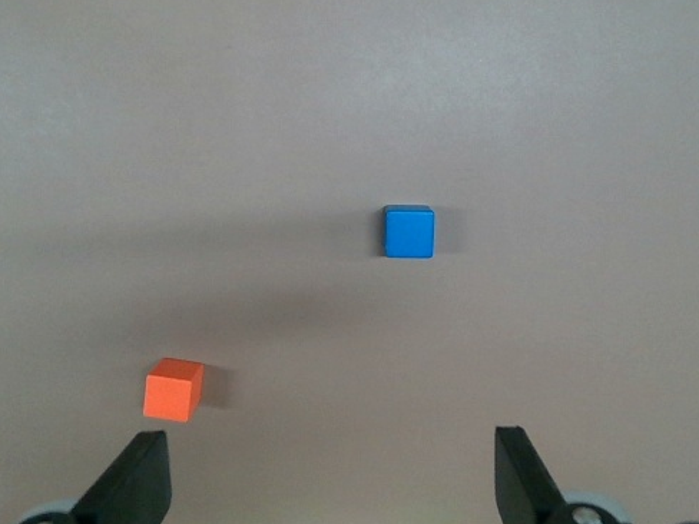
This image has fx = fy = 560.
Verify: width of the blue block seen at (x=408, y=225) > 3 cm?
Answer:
yes
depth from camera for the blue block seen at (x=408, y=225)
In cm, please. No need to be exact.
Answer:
57 cm
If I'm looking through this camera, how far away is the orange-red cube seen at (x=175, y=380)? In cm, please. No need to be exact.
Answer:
60 cm
